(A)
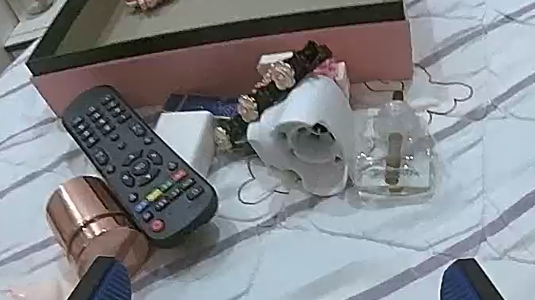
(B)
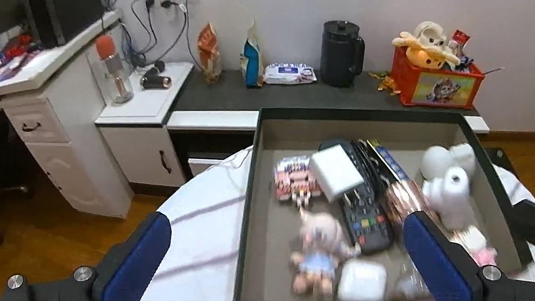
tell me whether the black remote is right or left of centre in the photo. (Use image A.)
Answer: left
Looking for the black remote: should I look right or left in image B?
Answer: right
